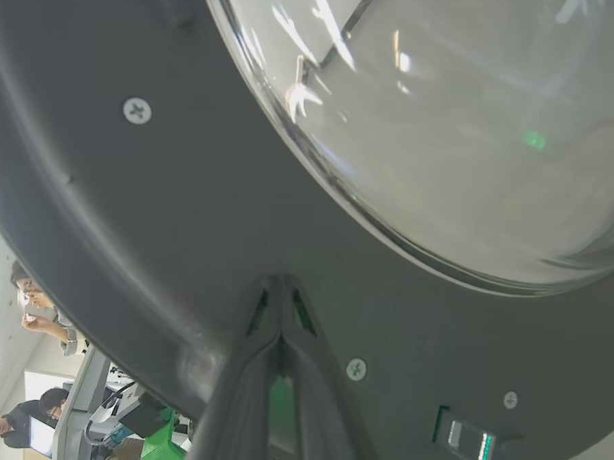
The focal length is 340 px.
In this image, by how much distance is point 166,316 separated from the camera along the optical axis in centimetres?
9.6

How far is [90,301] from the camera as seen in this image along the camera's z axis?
0.289ft

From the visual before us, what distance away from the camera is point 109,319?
8.9 centimetres

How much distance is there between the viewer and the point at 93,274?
0.088 m

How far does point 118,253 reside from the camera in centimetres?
9.2

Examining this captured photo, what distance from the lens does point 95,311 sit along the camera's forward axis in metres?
0.089

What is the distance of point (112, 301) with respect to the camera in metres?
0.090
